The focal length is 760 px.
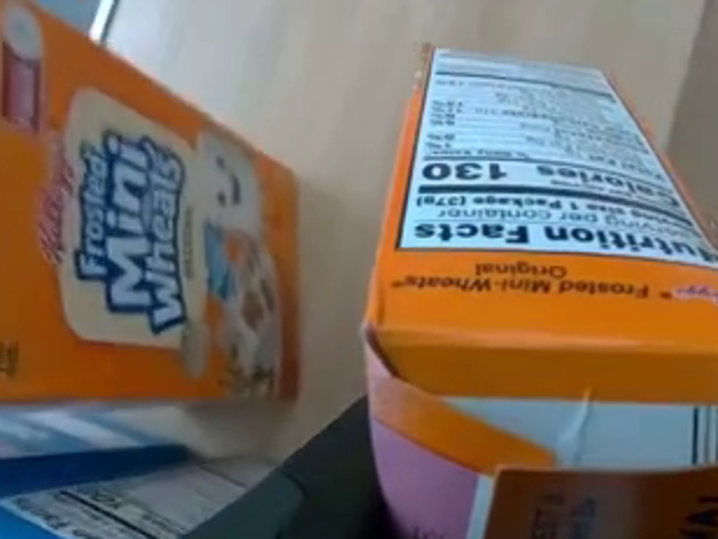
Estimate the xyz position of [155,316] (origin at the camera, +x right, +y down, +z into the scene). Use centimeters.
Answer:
(-4.3, 1.0, 16.9)

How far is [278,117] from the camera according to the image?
0.250m

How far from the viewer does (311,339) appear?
0.232 meters

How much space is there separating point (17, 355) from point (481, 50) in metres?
0.158

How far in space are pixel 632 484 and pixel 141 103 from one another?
143mm

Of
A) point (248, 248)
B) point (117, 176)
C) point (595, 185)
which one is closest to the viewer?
point (595, 185)

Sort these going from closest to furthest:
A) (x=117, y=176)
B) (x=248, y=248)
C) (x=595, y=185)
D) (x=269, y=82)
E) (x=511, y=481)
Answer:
1. (x=511, y=481)
2. (x=595, y=185)
3. (x=117, y=176)
4. (x=248, y=248)
5. (x=269, y=82)

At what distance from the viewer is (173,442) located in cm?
22.9

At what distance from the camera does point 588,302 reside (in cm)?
6.2

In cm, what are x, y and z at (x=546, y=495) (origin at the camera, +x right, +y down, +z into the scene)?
(1.5, 1.8, 5.9)

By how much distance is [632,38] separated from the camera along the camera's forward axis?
216mm

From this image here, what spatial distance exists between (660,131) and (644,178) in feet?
0.453

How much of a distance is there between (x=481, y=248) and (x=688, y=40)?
0.176 metres

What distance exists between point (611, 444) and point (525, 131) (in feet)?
0.164

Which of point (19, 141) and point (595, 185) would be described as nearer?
point (595, 185)

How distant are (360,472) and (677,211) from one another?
1.71 inches

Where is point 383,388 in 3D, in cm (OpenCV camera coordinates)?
(0.2, 1.0, 6.2)

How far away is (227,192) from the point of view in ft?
0.669

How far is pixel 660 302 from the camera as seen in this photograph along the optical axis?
62mm

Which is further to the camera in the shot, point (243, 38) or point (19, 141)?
point (243, 38)

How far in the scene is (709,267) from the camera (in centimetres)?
6.9

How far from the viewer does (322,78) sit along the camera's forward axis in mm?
247

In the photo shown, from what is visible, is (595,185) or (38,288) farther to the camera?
(38,288)
